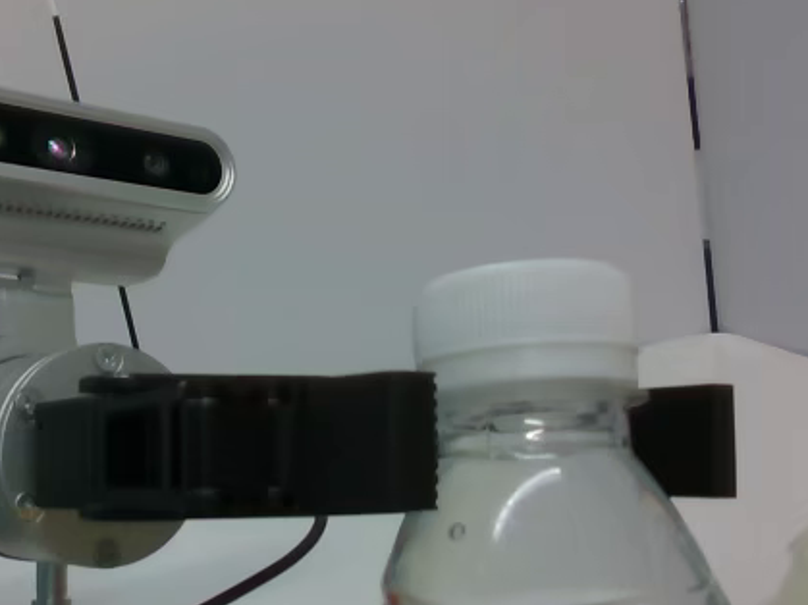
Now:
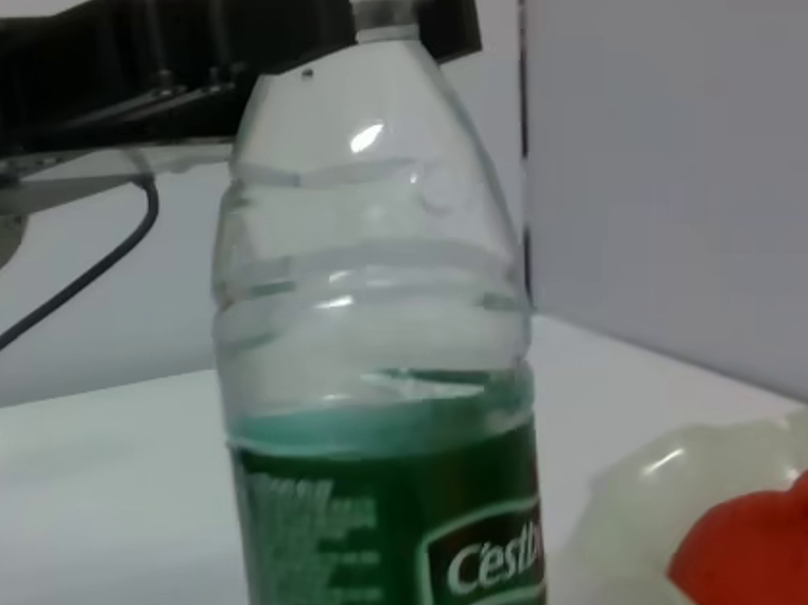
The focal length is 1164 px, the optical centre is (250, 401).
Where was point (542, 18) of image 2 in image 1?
[710, 34]
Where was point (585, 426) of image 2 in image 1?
[783, 461]
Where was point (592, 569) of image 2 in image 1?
out of view
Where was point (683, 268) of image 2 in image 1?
out of view
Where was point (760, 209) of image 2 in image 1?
out of view
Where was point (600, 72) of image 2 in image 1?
[776, 87]
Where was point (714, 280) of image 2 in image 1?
out of view
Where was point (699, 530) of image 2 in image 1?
out of view
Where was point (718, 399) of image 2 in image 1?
out of view
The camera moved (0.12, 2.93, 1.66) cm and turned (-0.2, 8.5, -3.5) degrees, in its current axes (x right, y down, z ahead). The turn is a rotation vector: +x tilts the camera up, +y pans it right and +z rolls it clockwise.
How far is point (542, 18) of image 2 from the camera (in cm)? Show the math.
Match in image 1: (710, 34)
Lens distortion: small
Corrected for the turn = (710, 34) rotated by (0.2, -8.5, 3.5) degrees = (541, 69)
Parallax in y = 69 - 18 = 51 px
Pixels from centre = 69 - 401 = -332 px
Depth = (focal length * move down - pixels from centre * move ahead) / parallax = (1164 * 2.93 - (-332) * 1.66) / 51 = (3410.52 - (-551.12)) / 51 = 3961.64 / 51 = 77.7 cm
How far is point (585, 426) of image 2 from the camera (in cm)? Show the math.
Match in image 1: (783, 461)
Lens distortion: small
Corrected for the turn = (783, 461) rotated by (0.2, -8.5, 3.5) degrees = (582, 479)
Parallax in y = 479 - 426 = 53 px
Pixels from centre = 479 - 401 = 78 px
Depth = (focal length * move down - pixels from centre * move ahead) / parallax = (1164 * 2.93 - 78 * 1.66) / 53 = (3410.52 - 129.48) / 53 = 3281.04 / 53 = 61.9 cm
